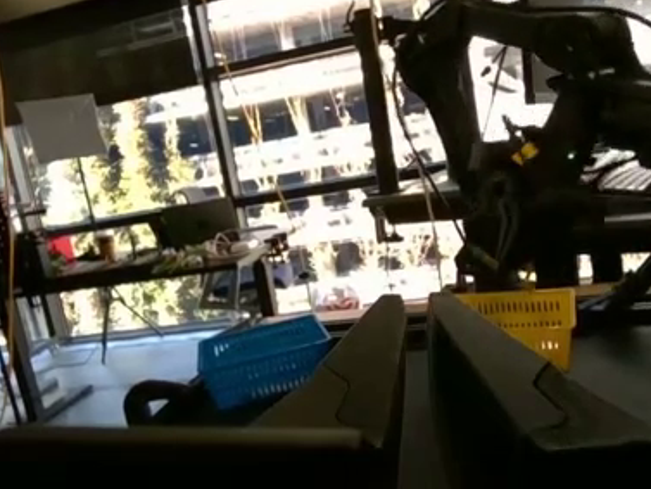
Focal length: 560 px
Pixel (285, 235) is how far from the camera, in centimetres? 256.8 centimetres
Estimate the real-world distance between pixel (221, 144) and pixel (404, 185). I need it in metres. 2.334 metres
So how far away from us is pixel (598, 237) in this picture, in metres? 0.934 metres
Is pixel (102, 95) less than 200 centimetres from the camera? no
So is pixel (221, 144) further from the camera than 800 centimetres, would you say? no
